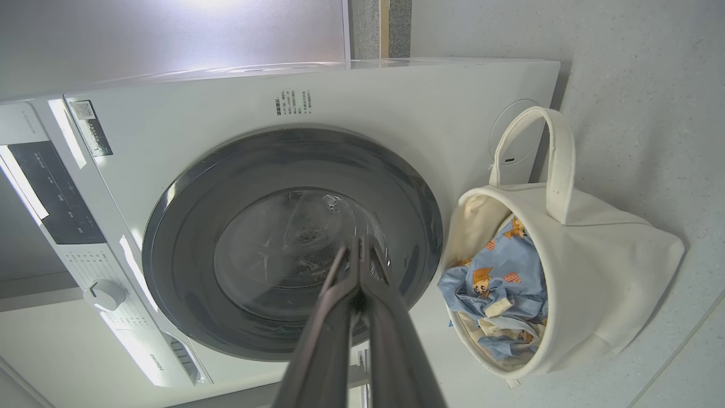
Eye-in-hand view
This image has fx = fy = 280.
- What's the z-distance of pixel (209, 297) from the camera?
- In this image, the depth of pixel (209, 297) is roughly 18.3 inches.
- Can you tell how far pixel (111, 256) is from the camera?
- By my estimate, pixel (111, 256) is 16.6 inches from the camera.
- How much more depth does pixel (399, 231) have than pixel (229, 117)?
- Pixel (399, 231) sits deeper in the scene than pixel (229, 117), by 4.2 inches.
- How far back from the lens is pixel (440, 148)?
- The distance from the camera to pixel (440, 148) comes out to 16.7 inches.
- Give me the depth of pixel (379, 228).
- Pixel (379, 228) is at a depth of 18.8 inches.
